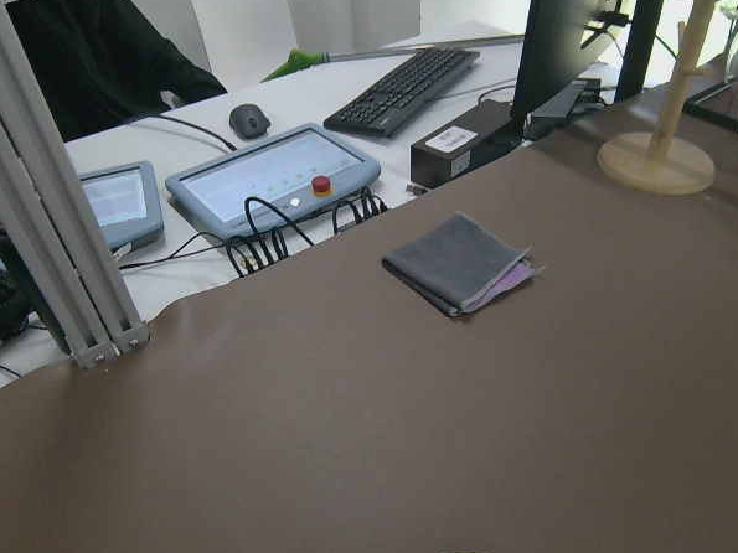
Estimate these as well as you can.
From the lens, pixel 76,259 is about 18.9 inches away.
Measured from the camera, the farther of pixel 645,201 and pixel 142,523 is pixel 645,201.
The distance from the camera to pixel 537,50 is 31.1 inches.
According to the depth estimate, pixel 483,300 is 23.2 inches from the camera.
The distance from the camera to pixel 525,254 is 25.5 inches.
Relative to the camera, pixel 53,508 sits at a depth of 17.4 inches.
